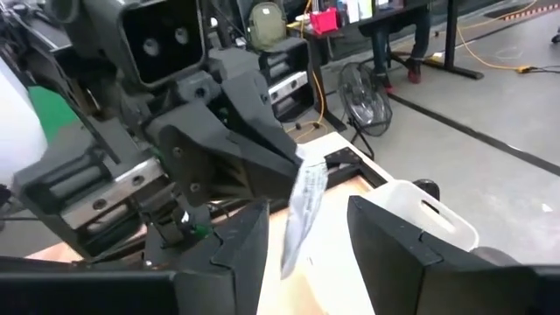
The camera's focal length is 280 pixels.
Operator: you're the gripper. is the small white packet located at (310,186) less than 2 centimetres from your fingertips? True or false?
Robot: true
